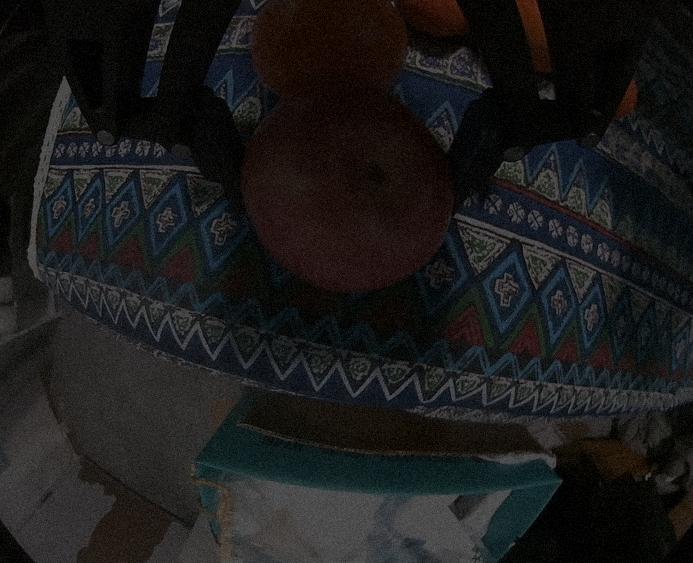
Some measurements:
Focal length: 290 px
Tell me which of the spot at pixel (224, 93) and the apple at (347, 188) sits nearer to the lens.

apple at (347, 188)

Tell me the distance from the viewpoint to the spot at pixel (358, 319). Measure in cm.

12.9

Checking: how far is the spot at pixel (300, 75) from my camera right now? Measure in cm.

8.5

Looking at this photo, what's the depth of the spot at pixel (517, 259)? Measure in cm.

13.0

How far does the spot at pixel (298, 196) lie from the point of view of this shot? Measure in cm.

7.3

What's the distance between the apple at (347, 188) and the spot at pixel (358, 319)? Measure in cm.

7.0

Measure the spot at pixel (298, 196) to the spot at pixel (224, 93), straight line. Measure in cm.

11.3

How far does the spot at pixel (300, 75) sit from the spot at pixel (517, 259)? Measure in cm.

13.1

